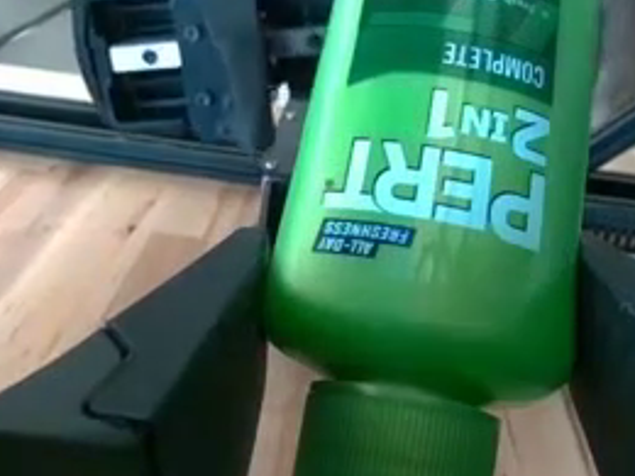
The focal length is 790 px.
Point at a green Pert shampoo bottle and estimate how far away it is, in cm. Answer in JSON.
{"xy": [423, 259], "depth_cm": 9.2}
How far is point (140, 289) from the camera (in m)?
0.465
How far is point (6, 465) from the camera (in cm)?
3.8
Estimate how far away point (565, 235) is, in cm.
9.9
